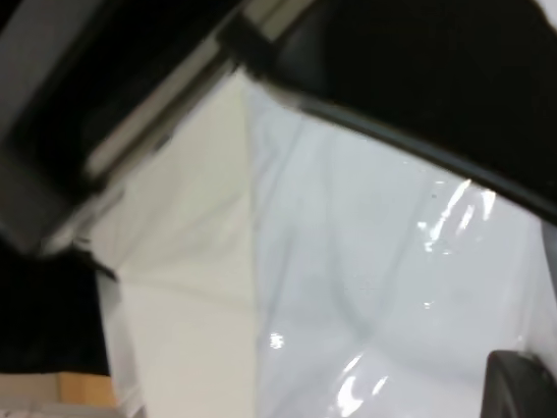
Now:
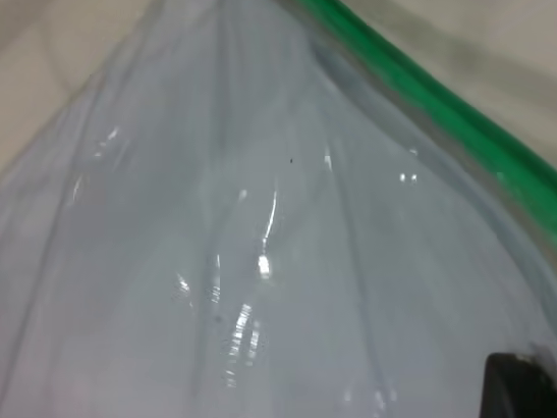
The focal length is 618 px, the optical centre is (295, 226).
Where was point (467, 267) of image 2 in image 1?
out of view
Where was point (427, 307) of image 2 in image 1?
out of view
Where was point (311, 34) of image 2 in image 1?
out of view
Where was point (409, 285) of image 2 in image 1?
out of view
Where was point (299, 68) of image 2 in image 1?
out of view
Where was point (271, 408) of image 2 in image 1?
out of view
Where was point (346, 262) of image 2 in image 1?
out of view
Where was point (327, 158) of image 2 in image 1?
out of view
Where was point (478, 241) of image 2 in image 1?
out of view
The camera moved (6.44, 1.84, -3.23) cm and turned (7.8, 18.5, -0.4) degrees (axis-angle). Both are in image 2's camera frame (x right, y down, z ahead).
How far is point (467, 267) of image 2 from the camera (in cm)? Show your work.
Same point in image 1: out of view, so can't triangulate
Estimated depth ~ 19.4 cm
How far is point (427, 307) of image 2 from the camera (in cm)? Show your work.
Same point in image 1: out of view, so can't triangulate
Estimated depth ~ 19.7 cm
